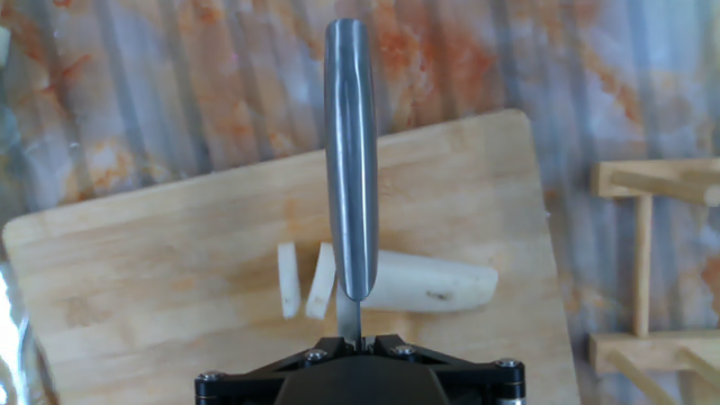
**Question:** Give me the range from the camera to the point at <576, 387>. Measure in meters. Answer in a sentence.
**Answer:** The point at <576, 387> appears at a camera distance of 0.326 meters.

**Question:** Where along the depth axis is the stubby cream chunk near <433, 280>, counting from the camera? Measure in meters. Answer in a sentence.
**Answer:** Looking through the camera, the stubby cream chunk near <433, 280> is about 0.289 meters away.

**Question:** distance between the bamboo cutting board near <147, 294> and the wooden rack near <646, 259>? Measure in meters. Answer in a sentence.
**Answer:** The distance separating the bamboo cutting board near <147, 294> and the wooden rack near <646, 259> is roughly 0.316 meters.

**Question:** Distance of the wooden rack near <646, 259> from camera < 0.5 meters? Write 1 for yes and 0 for no.
**Answer:** 1

**Question:** Estimate the true distance between the point at <491, 153> and the stubby cream chunk near <433, 280>. Measure in meters. Answer in a sentence.
**Answer:** The 3D distance between the point at <491, 153> and the stubby cream chunk near <433, 280> comes to 0.085 meters.

**Question:** Judging from the image, how far is the point at <423, 168> from the point at <617, 266>? Measure in meters. Answer in a sentence.
**Answer:** Going straight from the point at <423, 168> to the point at <617, 266> covers 0.144 meters.

